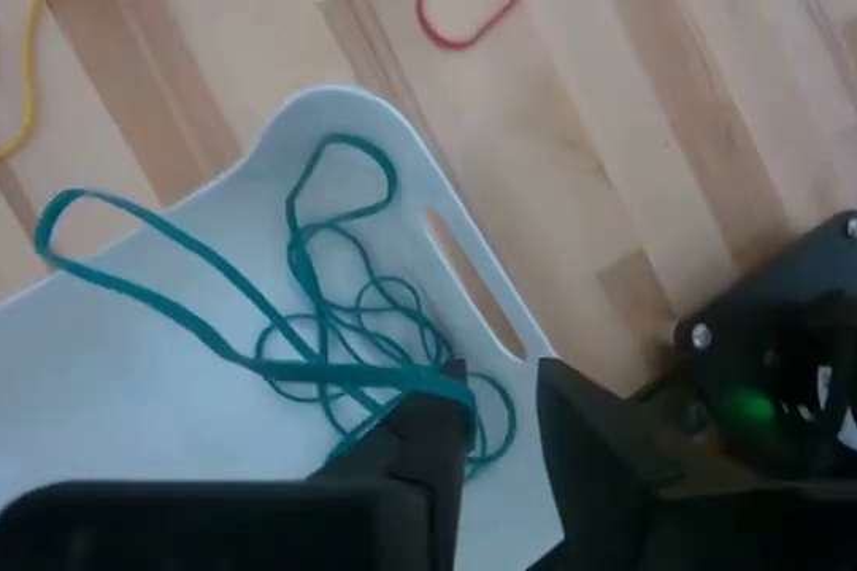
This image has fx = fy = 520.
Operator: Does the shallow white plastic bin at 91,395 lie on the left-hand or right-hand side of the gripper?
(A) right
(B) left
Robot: (B) left
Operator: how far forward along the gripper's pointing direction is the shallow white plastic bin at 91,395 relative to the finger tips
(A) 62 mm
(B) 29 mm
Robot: (A) 62 mm
